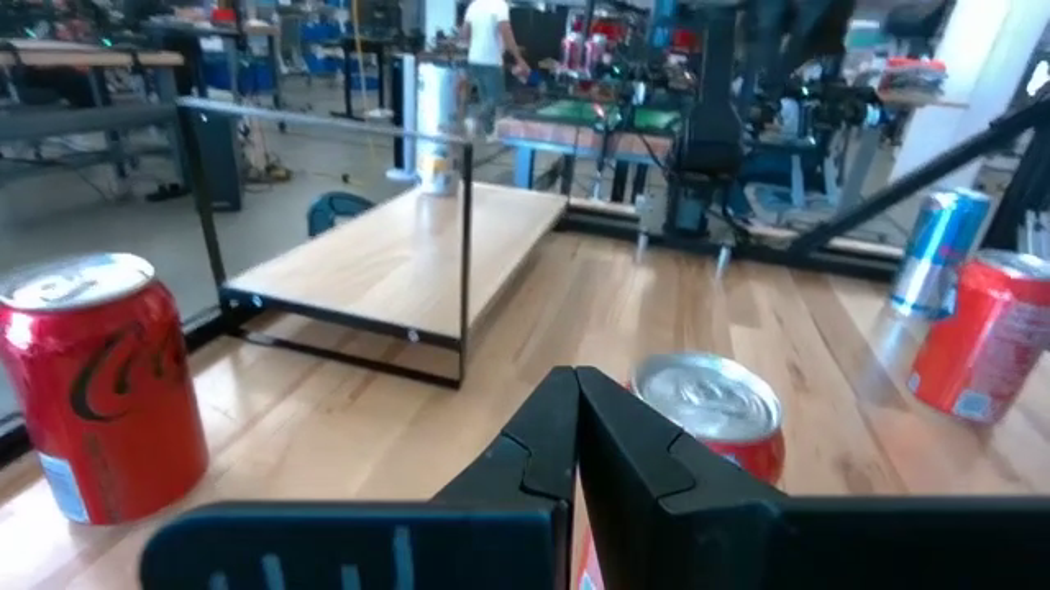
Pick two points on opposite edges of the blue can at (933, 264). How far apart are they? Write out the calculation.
True size ~ 13.6 cm
Endpoints: (915, 315), (962, 189)
Size in the image = sqrt((962 - 915)**2 + (315 - 189)**2) = 134 px
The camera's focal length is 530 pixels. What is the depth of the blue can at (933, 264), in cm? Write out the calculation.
Distance = focal length * true size / size in the image = 530 * 13.6 / 134 = 53.8 cm
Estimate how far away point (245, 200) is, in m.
3.43
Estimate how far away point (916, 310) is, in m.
0.57
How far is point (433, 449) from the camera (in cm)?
33.3
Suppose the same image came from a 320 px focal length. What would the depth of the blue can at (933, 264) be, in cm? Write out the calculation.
Distance = focal length * true size / size in the image = 320 * 13.6 / 134 = 32.5 cm
